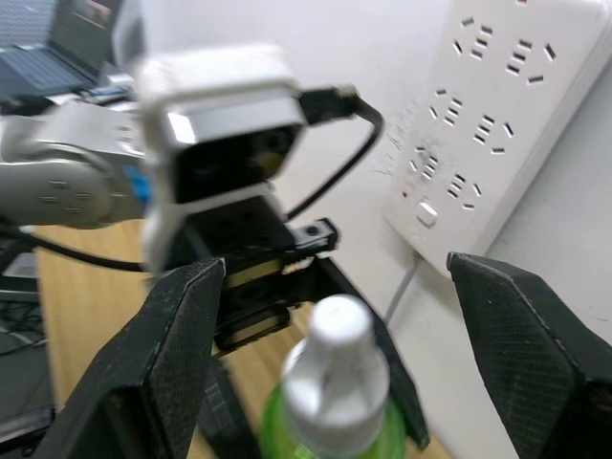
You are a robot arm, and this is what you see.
**Question:** How much more distant from the viewpoint is point (574, 273) than point (188, 122)? Reply in plain English.
**Answer:** Point (574, 273) sits 12.3cm further back.

**Question:** How much more distant from the viewpoint is point (528, 71) than point (243, 118)? Reply in plain English.
**Answer:** Point (528, 71) sits 8.4cm further back.

**Question:** How much more distant from the viewpoint is point (514, 236) than point (267, 194)? Reply in plain English.
**Answer:** Point (514, 236) sits 9.0cm further back.

**Question:** Find the distance between point (547, 128) and the camera. Reply in plain English.
**Answer:** Somewhere near 19.5cm.

**Question:** How far does point (547, 128) sit from point (574, 273)? Reply in plain English.
**Answer:** roughly 9.5cm

**Question:** What is the true 3D distance from point (267, 194) to point (188, 122)? Reply in plain English.
**Answer:** Roughly 6.2cm in a straight line.

